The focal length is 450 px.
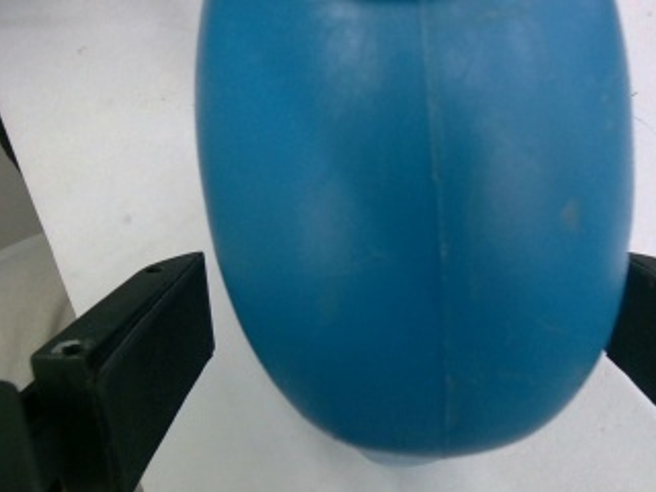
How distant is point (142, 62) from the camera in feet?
0.98

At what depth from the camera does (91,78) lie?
0.30 m

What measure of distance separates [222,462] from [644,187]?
0.24 metres

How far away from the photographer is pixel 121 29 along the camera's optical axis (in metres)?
0.32

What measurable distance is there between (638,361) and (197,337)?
0.09 metres

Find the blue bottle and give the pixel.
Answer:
(413, 220)

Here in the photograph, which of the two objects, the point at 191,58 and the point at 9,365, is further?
the point at 9,365

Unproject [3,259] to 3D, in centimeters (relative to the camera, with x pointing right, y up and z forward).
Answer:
(-28.1, -1.2, 41.1)

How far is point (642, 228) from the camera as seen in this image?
0.669ft

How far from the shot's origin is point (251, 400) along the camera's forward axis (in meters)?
0.20

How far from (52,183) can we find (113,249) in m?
0.06

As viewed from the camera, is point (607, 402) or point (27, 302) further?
point (27, 302)

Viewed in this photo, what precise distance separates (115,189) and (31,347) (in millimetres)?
205

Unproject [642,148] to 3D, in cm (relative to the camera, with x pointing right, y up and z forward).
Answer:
(16.8, 5.2, 22.3)

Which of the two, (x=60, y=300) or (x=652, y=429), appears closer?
(x=652, y=429)

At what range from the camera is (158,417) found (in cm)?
7.7

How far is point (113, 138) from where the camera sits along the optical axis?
27.3 centimetres

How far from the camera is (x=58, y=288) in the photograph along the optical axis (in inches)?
15.36
